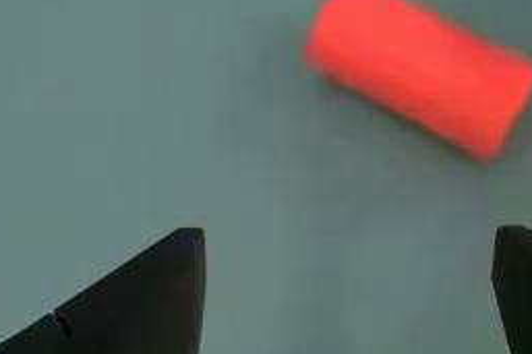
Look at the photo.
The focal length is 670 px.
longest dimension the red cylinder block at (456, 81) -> 6.0 cm
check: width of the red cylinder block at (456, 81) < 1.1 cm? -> nope
